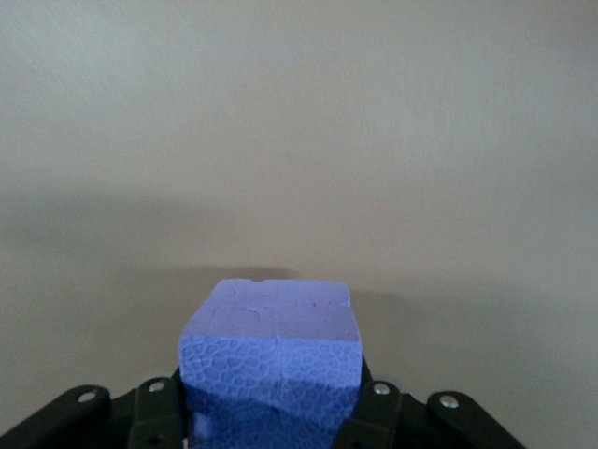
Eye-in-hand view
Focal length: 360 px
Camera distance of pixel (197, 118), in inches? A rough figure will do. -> 8
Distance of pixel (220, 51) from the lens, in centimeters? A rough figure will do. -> 20
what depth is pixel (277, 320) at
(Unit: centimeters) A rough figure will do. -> 12
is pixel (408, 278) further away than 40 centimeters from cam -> No
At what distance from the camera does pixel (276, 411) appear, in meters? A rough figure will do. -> 0.11
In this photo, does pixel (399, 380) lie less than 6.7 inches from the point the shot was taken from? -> No
